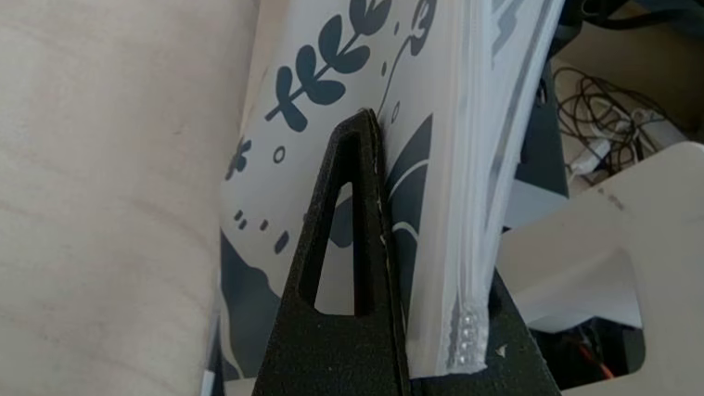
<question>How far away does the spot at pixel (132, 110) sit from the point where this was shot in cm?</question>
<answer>Around 22.2 cm.</answer>
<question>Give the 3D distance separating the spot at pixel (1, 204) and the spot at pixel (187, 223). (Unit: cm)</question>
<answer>Around 6.2 cm.</answer>
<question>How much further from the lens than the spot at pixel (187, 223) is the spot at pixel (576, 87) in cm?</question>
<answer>Around 161.1 cm.</answer>
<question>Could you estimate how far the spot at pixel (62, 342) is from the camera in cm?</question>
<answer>Around 18.1 cm.</answer>
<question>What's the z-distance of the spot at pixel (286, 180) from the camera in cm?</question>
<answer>Around 16.6 cm.</answer>
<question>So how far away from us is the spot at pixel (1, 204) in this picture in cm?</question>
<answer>Around 18.6 cm.</answer>
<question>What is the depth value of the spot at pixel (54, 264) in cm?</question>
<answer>Around 18.8 cm.</answer>
